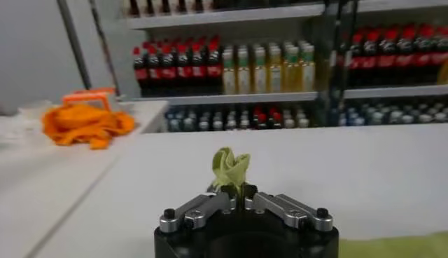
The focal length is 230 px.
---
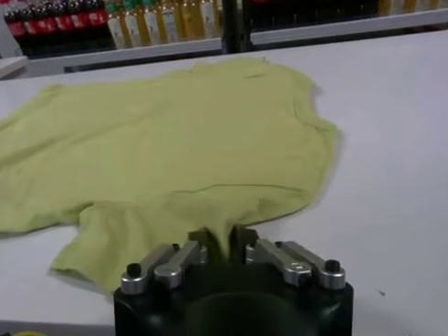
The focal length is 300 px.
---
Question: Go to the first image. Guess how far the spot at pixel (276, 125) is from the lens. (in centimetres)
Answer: I'd estimate 113.4 centimetres.

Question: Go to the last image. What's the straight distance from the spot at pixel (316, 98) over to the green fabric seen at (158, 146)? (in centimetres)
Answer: About 22.9 centimetres.

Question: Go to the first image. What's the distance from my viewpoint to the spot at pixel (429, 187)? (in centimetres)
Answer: Maybe 39.4 centimetres.

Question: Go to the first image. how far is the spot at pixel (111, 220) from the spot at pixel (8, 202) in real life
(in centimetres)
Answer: Roughly 23.5 centimetres in a straight line.

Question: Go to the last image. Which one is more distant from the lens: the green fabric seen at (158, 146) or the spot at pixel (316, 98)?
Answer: I think the spot at pixel (316, 98).

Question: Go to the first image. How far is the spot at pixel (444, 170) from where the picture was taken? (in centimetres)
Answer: Roughly 43.1 centimetres.

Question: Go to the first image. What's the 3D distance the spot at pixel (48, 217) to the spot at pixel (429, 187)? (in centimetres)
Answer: It's about 66.0 centimetres.

